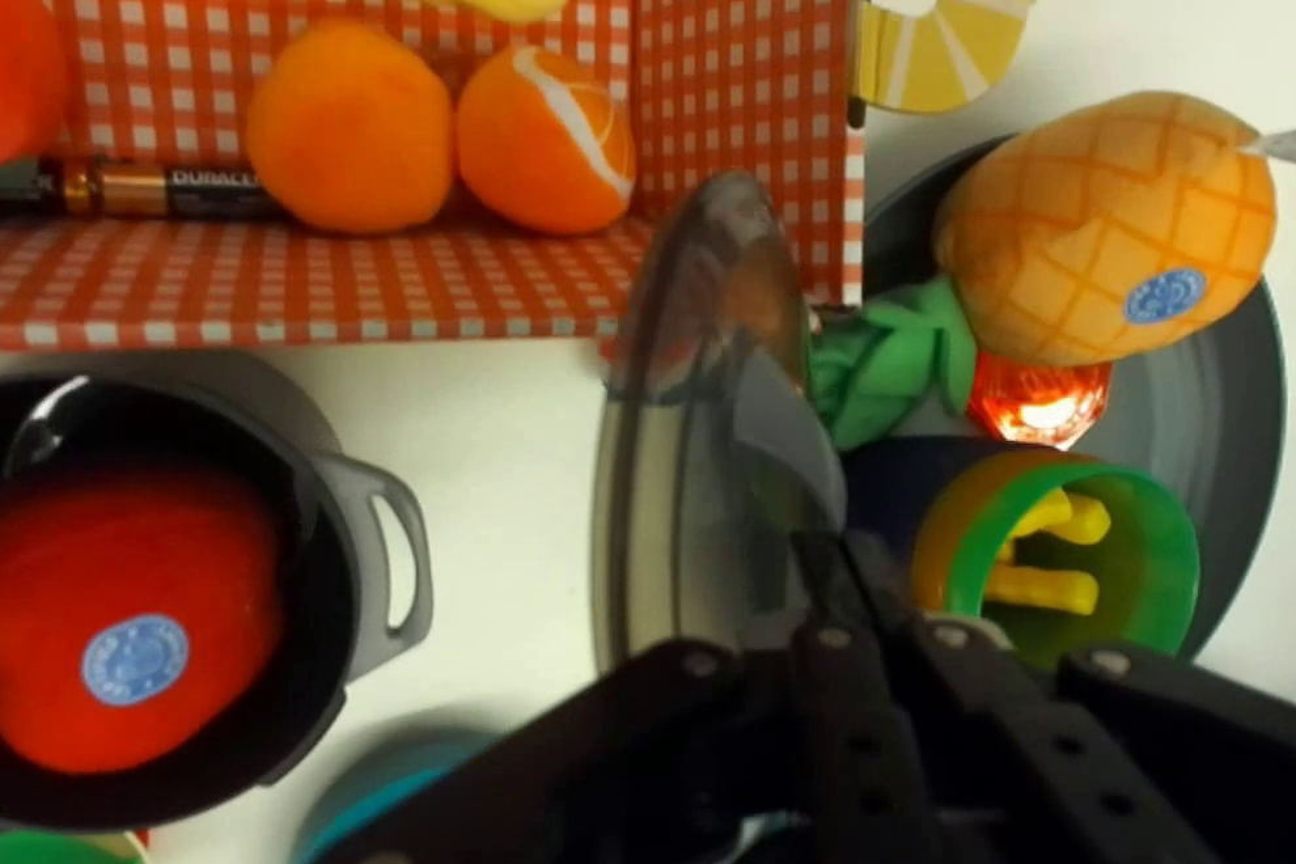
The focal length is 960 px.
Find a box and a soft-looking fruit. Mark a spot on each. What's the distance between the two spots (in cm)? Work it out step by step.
Box: pixel (721, 70), depth ≈ 27.4 cm
Soft-looking fruit: pixel (547, 152), depth ≈ 25.5 cm
Difference across the image ≈ 5.6 cm
Depth difference = 27.4 − 25.5 = 1.9 cm
Total distance = √(difference across the image² + depth difference²) = √(5.6² + 1.9²) = 5.9 cm
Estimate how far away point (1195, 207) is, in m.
0.280
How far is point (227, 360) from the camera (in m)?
0.281
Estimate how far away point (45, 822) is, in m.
0.217
